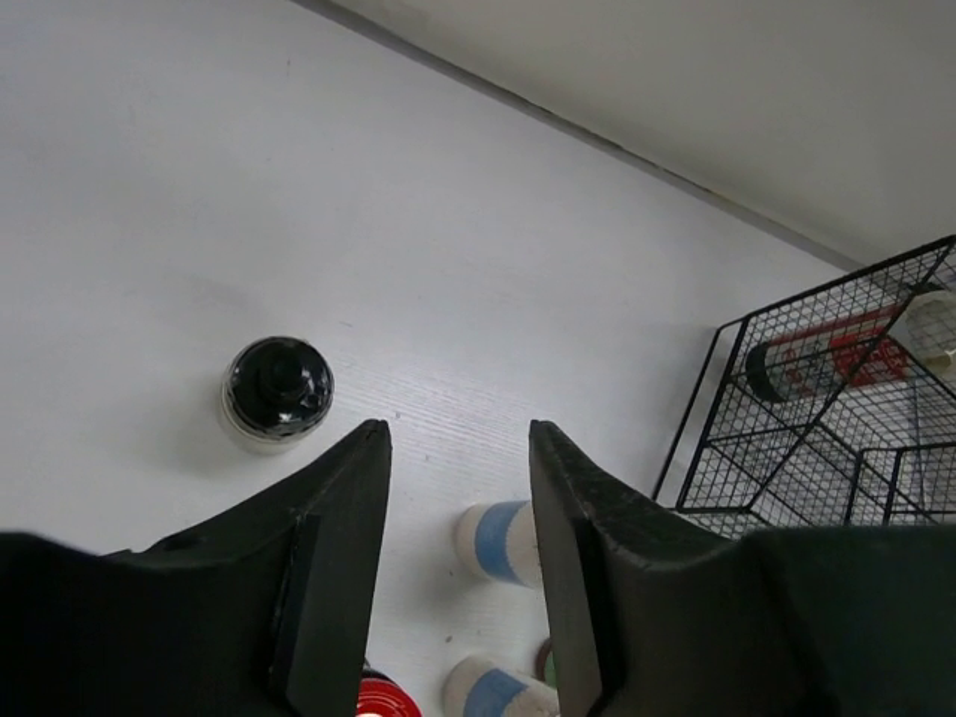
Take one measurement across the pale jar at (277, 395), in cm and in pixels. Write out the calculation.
True span ≈ 5.7 cm
Opposite edges: (238, 356), (312, 430)
Span in the image = sqrt((312 - 238)^2 + (430 - 356)^2) = 105 px
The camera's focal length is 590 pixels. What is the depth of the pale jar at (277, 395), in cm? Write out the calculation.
Distance = focal length * true span / span in the image = 590 * 5.7 / 105 = 32.0 cm
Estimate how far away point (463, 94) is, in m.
0.560
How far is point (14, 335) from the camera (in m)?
0.370
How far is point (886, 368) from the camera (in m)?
0.456
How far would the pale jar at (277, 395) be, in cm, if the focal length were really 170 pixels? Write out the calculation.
Distance = focal length * true span / span in the image = 170 * 5.7 / 105 = 9.2 cm
